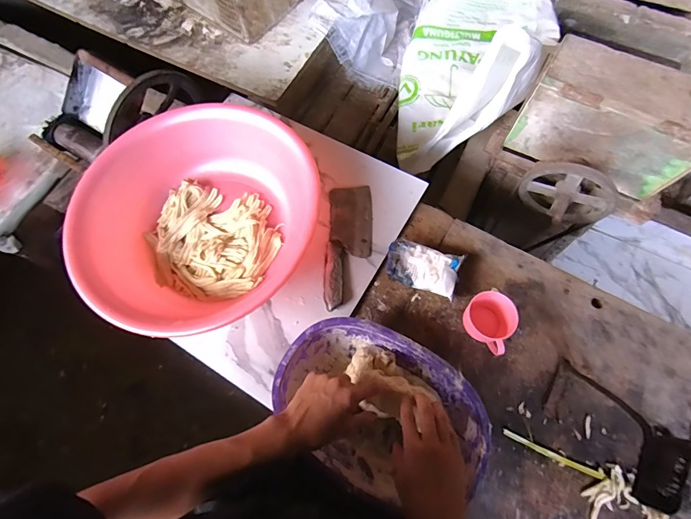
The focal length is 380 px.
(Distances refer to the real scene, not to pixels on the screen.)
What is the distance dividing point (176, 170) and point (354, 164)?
13.98 inches

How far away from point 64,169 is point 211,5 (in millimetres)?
693

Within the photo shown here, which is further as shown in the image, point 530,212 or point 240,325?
point 530,212

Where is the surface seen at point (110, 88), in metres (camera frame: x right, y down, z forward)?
(-0.552, -0.402, 0.873)

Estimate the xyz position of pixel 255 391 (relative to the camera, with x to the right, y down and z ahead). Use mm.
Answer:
(-146, 216, 626)

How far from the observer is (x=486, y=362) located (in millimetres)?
638

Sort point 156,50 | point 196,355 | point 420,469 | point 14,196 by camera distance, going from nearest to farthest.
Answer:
point 420,469 < point 196,355 < point 14,196 < point 156,50

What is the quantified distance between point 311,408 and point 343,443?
13.6cm

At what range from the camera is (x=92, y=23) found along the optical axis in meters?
1.271

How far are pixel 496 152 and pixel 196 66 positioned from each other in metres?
0.954

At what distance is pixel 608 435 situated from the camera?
0.596 metres

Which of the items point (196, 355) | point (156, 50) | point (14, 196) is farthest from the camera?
point (156, 50)

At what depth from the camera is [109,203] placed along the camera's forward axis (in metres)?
0.670

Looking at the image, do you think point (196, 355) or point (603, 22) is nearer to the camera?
point (196, 355)

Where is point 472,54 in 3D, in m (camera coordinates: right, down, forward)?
(0.384, -0.617, 1.119)

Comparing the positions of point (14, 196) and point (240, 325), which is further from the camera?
point (14, 196)

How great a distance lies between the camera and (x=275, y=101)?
1126 mm

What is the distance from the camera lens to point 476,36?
1.142 metres

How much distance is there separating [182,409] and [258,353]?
3.314ft

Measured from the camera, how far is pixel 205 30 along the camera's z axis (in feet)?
4.037

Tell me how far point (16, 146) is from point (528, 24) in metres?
1.588

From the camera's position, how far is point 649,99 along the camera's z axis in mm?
730

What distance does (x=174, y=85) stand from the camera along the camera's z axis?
77.7 centimetres
